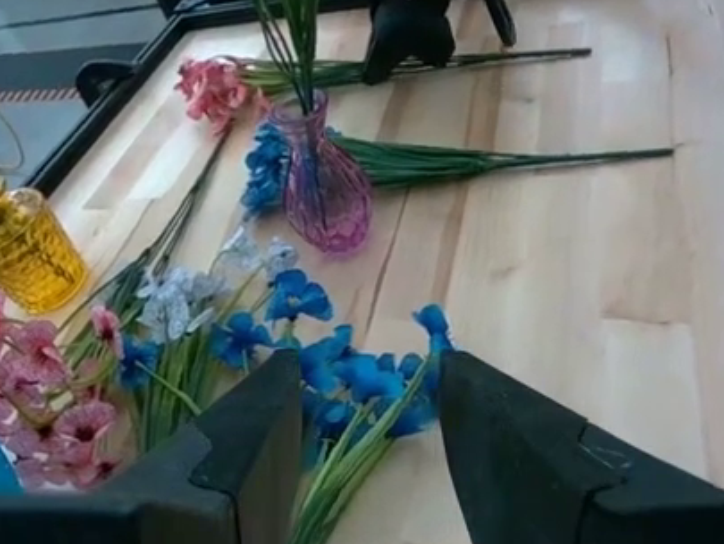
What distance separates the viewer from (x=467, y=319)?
0.350 m

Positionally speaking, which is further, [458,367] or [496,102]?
[496,102]

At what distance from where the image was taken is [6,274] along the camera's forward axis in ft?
1.318

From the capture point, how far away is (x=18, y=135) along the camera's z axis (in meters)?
2.499

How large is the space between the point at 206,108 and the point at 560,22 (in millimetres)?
344

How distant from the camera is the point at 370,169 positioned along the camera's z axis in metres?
0.427

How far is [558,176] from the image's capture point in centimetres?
41.5

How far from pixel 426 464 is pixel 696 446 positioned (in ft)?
0.406

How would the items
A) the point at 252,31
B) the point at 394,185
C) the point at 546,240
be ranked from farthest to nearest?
the point at 252,31
the point at 394,185
the point at 546,240

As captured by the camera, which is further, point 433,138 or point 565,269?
point 433,138

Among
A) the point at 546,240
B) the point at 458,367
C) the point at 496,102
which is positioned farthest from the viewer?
the point at 496,102

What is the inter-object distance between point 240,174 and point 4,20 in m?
4.152

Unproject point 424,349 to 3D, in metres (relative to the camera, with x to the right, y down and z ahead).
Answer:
(0.036, 0.045, 0.341)

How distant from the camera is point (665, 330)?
1.046ft

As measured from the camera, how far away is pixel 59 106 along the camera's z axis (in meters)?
2.595

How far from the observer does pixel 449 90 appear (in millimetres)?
516

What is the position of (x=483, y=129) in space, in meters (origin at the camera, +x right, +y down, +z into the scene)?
(0.096, -0.113, 0.469)

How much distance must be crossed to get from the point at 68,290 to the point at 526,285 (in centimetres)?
33.7

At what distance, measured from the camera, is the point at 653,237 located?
362 millimetres

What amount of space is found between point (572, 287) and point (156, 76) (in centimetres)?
54.1

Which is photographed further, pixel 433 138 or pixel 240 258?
pixel 433 138

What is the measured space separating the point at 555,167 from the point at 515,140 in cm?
4.4

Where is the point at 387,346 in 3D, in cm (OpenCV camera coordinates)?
(1.4, 4.4, 34.8)
